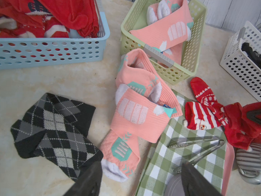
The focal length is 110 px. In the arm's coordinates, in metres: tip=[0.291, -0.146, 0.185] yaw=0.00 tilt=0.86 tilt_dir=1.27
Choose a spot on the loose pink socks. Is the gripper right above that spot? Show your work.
Loose pink socks: at (137, 106)
Going straight down, the gripper lands at: (113, 152)
Gap right in the image ≈ 0.034 m
Gap up in the image ≈ 0.081 m
Image right, in the arm's axes = (cos(yaw), sin(yaw)) = (cos(0.00), sin(0.00)) = (1.000, 0.000)
Image up, in the arm's axes = (-sin(yaw), cos(yaw)) = (0.000, 1.000)
Move = gap right · image right + gap up · image up = 0.034 · (1.000, 0.000) + 0.081 · (0.000, 1.000) = (0.034, 0.081) m
New position = tip + move = (0.291, -0.146) + (0.034, 0.081) = (0.325, -0.065) m
Distance to move = √(0.034² + 0.081²) = 0.088 m
Lined up (within 0.02 m)? 0.088 ≥ 0.02, so no
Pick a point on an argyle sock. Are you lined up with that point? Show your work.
Argyle sock: at (54, 130)
Going straight down, the gripper lands at: (113, 152)
Gap right in the image ≈ -0.115 m
Gap up in the image ≈ 0.038 m
Image right, in the arm's axes = (cos(yaw), sin(yaw)) = (cos(0.00), sin(0.00)) = (1.000, 0.000)
Image up, in the arm's axes = (-sin(yaw), cos(yaw)) = (0.000, 1.000)
Move = gap right · image right + gap up · image up = -0.115 · (1.000, 0.000) + 0.038 · (0.000, 1.000) = (-0.115, 0.038) m
New position = tip + move = (0.291, -0.146) + (-0.115, 0.038) = (0.176, -0.108) m
Distance to move = √((-0.115)² + 0.038²) = 0.121 m
Lined up (within 0.02 m)? 0.121 ≥ 0.02, so no
